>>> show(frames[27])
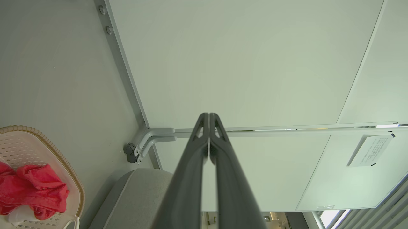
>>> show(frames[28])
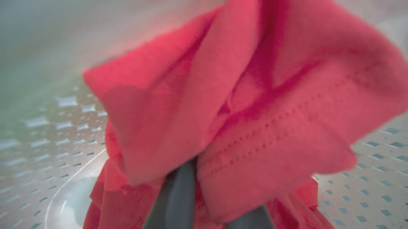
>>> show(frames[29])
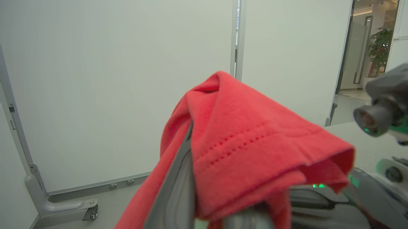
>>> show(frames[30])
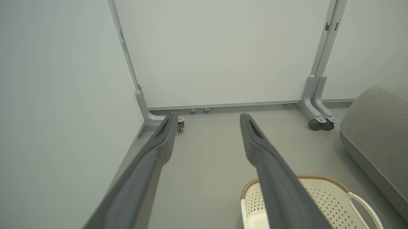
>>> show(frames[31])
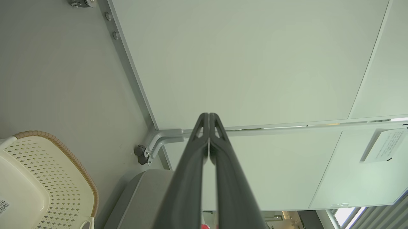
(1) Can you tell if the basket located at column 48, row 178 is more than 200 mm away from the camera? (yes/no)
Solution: yes
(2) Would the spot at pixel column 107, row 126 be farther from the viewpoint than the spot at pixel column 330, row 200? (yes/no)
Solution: no
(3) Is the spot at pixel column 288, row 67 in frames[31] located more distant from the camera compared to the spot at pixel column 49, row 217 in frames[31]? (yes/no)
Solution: yes
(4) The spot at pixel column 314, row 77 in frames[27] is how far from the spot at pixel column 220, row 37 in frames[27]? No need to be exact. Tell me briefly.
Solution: That's roughly 499 mm.
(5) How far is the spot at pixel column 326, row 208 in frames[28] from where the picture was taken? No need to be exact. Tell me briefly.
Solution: Close to 165 mm.
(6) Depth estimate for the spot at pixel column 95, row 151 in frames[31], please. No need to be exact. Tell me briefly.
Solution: Estimated at 607 mm.
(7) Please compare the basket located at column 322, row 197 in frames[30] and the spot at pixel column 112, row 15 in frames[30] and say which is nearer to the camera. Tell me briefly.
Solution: The basket located at column 322, row 197 in frames[30] is closer to the camera.
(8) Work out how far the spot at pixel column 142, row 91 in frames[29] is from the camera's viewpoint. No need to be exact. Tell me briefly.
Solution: I'd estimate 730 mm.
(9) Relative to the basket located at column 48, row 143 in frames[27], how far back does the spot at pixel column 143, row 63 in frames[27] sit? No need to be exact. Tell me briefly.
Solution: The gap is 448 mm.
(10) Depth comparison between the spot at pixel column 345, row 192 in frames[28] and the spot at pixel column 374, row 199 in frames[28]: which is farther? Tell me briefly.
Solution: The spot at pixel column 345, row 192 in frames[28] is more distant.
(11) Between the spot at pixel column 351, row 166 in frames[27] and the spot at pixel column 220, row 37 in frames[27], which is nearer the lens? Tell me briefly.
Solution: The spot at pixel column 220, row 37 in frames[27], it seems.
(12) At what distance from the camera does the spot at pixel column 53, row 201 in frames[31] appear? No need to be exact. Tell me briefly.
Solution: Its depth is about 406 mm.
